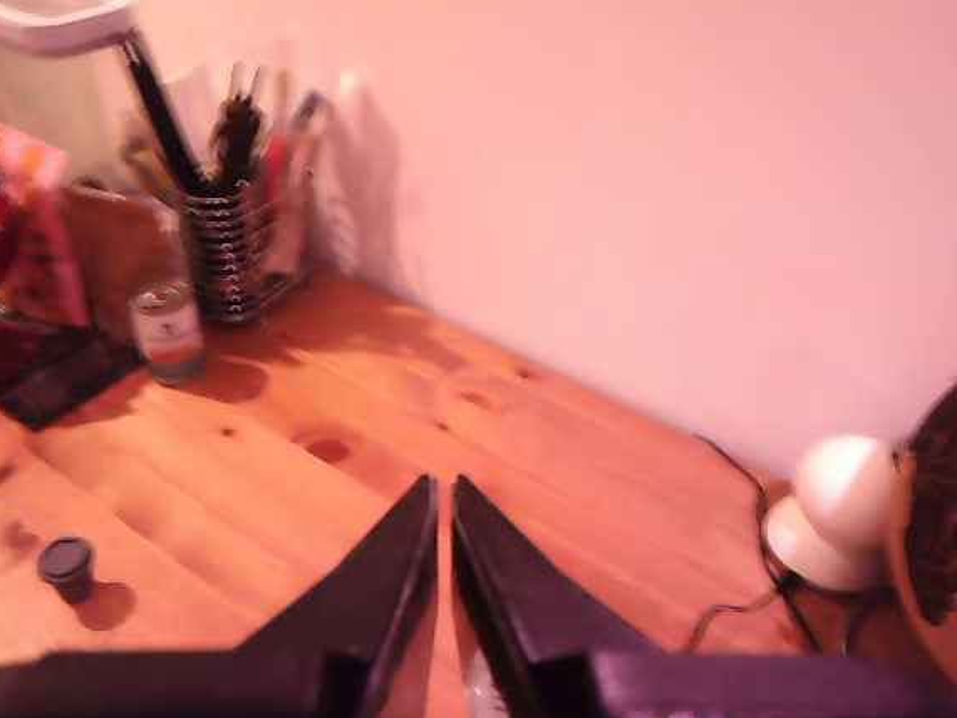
Between the small tin can located at (166, 327) and the pen holder located at (227, 244), the distance is 104 mm.
